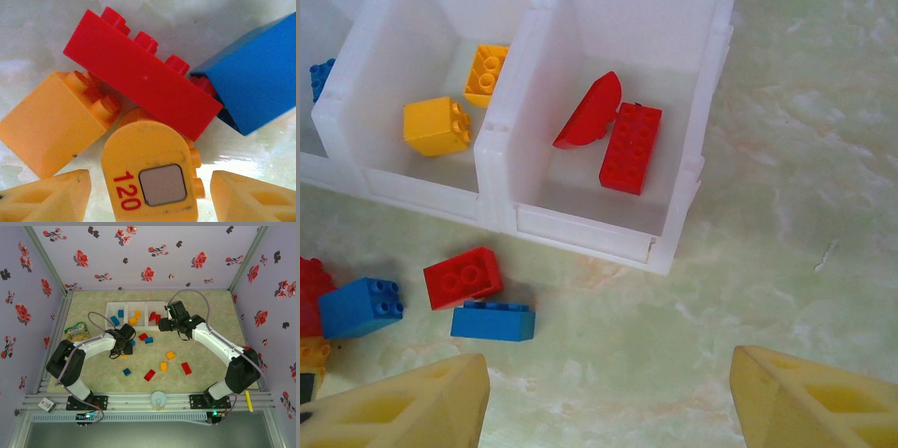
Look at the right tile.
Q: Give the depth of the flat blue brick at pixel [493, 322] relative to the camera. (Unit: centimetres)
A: 23.9 cm.
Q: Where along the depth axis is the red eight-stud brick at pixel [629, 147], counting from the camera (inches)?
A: 10.5 in.
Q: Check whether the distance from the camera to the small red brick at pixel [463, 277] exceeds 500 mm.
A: No.
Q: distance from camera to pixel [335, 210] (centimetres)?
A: 31.0 cm.
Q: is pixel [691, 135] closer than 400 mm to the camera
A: Yes.
